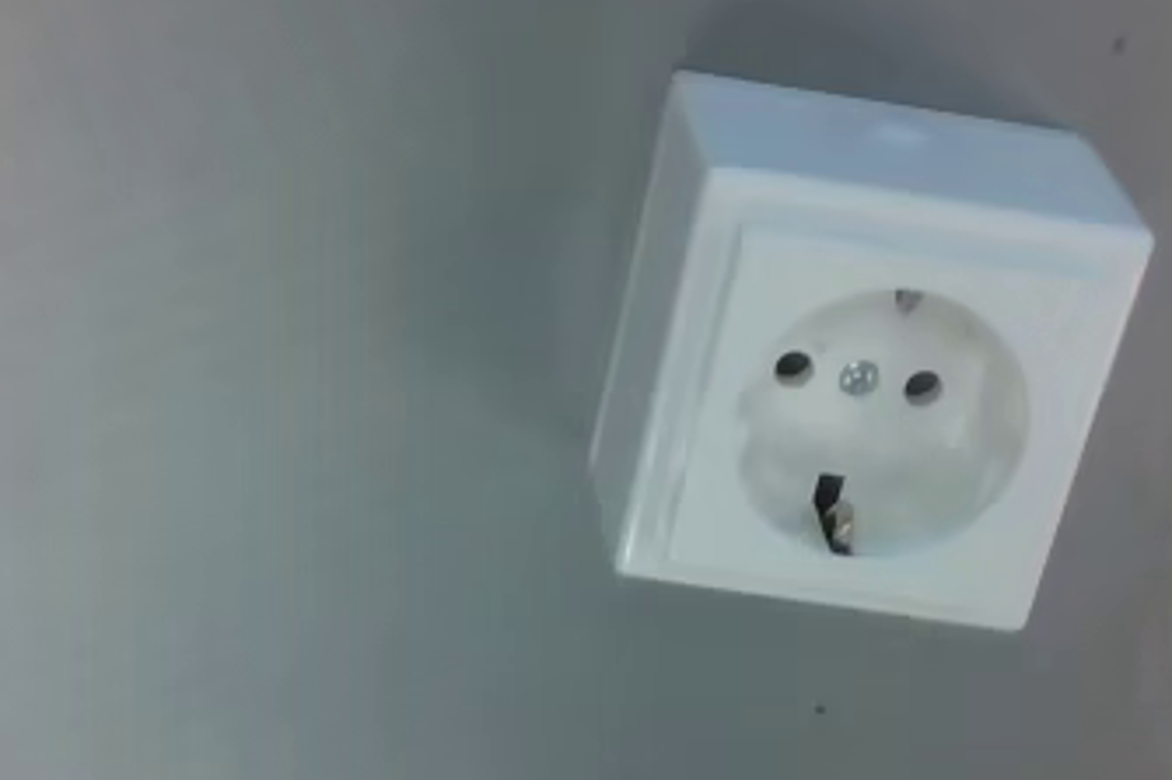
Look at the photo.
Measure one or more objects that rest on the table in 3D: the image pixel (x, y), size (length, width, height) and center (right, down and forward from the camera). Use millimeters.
- white power socket: [862, 358]; [61, 61, 52]; [36, -8, 314] mm

